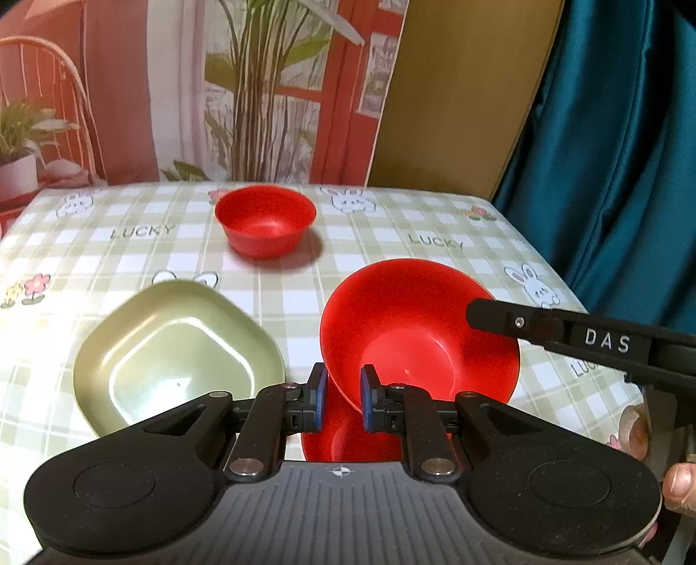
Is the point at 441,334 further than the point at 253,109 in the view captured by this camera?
No

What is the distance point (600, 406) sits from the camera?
0.291 m

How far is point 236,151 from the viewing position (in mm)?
507

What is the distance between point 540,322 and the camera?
135 millimetres

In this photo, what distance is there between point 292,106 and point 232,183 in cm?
15.9

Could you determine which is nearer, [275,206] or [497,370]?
[497,370]

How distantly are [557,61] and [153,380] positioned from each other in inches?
31.19

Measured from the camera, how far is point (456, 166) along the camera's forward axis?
60.1 centimetres

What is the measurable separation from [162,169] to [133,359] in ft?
1.379

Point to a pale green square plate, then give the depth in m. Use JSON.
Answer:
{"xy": [174, 357], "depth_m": 0.229}

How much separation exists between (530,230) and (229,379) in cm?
63.9

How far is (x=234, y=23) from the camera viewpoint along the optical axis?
1.073 feet

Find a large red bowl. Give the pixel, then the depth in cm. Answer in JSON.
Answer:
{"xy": [418, 330], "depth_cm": 21.5}

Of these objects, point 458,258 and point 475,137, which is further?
point 475,137

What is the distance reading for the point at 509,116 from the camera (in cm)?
51.9

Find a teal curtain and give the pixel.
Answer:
(618, 152)

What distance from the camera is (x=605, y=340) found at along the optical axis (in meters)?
0.094

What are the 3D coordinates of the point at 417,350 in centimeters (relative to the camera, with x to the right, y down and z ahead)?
(5.0, 3.8, 21.0)

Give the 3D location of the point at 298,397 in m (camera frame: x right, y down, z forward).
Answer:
(-0.014, 0.034, 0.104)

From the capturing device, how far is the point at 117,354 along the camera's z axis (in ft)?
0.686

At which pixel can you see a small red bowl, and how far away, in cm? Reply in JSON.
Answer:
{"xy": [266, 220], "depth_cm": 40.6}

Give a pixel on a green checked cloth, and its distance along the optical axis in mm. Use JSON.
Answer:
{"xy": [109, 261], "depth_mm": 315}
